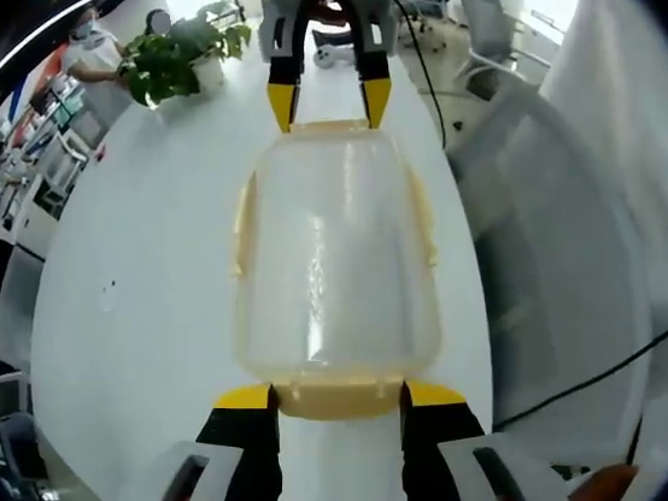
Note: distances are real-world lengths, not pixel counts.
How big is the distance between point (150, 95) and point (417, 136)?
0.73 meters

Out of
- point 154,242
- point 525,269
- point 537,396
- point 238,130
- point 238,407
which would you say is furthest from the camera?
point 238,130

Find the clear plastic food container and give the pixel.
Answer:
(333, 264)

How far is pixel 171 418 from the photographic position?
0.769 feet

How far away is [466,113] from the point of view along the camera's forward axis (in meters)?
1.47

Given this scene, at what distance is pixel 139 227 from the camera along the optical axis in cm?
38.1

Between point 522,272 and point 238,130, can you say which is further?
point 238,130

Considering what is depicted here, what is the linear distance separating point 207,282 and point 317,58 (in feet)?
1.92

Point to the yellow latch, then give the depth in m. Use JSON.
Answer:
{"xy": [339, 396], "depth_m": 0.105}

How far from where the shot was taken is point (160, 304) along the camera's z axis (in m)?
0.31

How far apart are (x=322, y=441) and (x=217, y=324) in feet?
0.61

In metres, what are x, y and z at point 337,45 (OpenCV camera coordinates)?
(0.007, -0.603, 0.570)

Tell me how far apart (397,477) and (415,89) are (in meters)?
0.66

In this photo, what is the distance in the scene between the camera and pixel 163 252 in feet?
1.13

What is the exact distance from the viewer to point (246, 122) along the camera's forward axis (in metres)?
0.46

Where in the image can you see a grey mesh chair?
(548,264)

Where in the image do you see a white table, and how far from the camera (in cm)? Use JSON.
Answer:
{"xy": [150, 276], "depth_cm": 33.0}

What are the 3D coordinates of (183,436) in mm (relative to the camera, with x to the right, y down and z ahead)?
(-198, 239, 223)

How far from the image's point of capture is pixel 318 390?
0.10 meters

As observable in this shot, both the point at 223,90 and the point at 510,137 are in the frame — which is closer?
the point at 510,137

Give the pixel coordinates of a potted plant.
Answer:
[174,57]

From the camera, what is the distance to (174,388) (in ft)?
0.83
